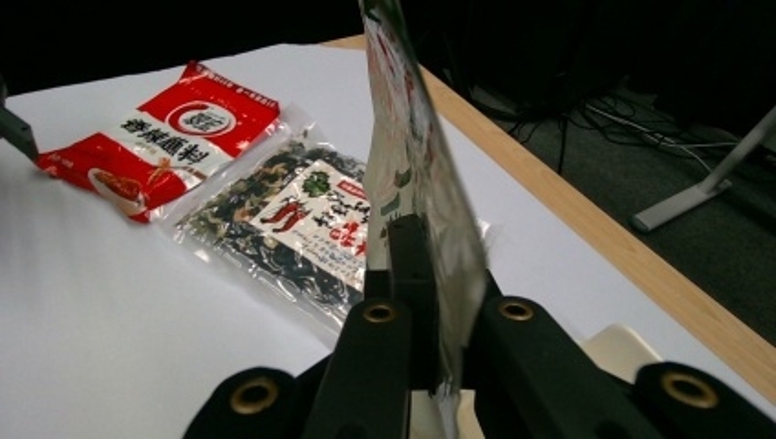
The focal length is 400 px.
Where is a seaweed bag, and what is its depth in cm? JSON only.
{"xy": [273, 220], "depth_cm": 35.1}
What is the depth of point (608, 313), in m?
0.345
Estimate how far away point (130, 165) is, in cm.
39.3
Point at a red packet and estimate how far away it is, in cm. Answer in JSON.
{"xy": [143, 160], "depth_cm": 40.4}
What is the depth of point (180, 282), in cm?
33.0
